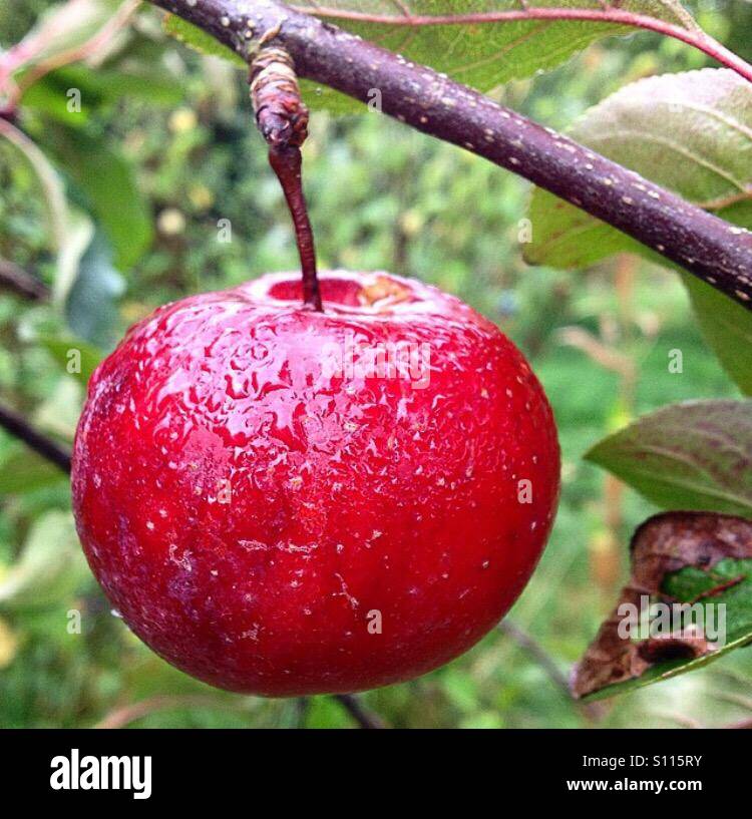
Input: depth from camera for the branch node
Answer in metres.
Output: 0.193 m
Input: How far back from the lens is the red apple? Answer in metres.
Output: 0.197 m
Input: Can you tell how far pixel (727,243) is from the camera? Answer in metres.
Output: 0.196 m
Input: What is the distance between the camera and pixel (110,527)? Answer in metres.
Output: 0.205 m
